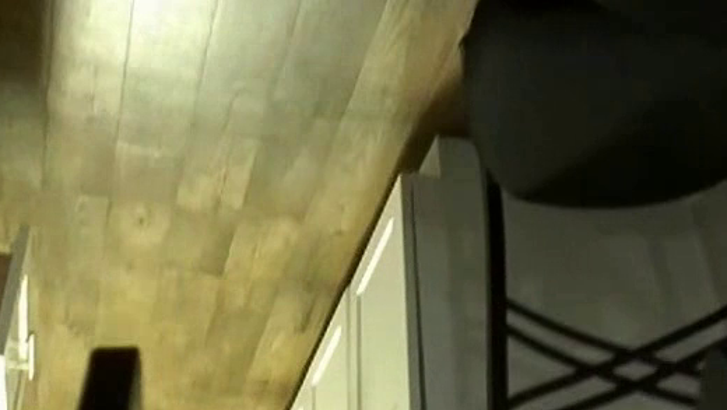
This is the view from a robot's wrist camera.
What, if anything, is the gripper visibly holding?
The gripper is not visibly holding anything.
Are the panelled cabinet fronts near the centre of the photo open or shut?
The panelled cabinet fronts near the centre are shut.
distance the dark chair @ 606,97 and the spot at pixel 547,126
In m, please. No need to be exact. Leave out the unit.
0.1
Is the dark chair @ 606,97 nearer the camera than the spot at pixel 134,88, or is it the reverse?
dark chair @ 606,97
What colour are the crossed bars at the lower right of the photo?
Black
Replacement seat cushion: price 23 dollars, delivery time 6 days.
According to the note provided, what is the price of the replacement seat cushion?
23 dollars
